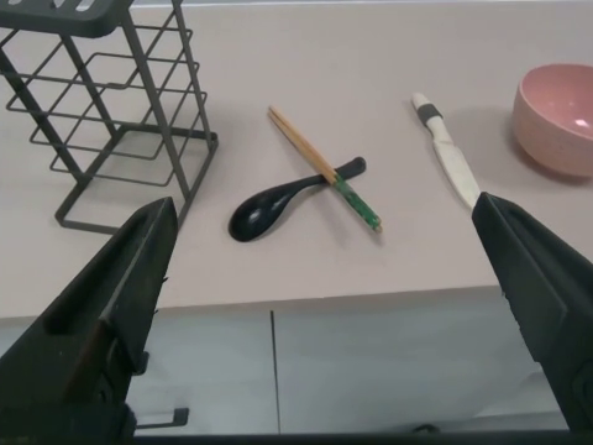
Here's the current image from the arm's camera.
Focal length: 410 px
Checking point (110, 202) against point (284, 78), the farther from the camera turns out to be point (284, 78).
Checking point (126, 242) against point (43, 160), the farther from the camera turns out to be point (43, 160).
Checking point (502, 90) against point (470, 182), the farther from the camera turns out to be point (502, 90).
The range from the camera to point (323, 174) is 42.3 cm.
